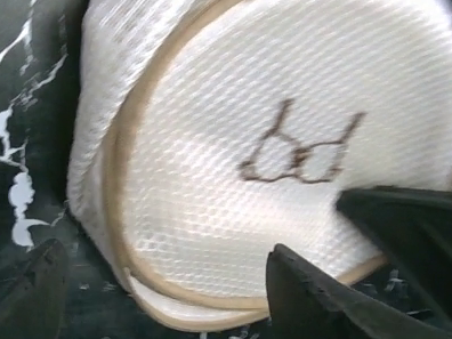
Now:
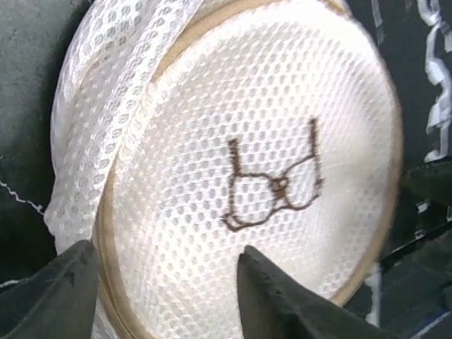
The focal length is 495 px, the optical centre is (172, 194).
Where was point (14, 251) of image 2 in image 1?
hidden
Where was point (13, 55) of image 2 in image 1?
hidden
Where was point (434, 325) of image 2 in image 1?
out of view
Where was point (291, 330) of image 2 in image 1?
on the gripper
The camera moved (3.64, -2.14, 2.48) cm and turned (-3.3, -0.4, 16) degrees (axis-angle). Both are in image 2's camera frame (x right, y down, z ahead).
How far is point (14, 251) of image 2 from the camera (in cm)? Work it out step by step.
Match in image 1: hidden, so can't triangulate
Depth by eye: about 17.8 cm
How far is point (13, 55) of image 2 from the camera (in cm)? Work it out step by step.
Match in image 1: hidden, so can't triangulate
Depth by eye: about 16.5 cm
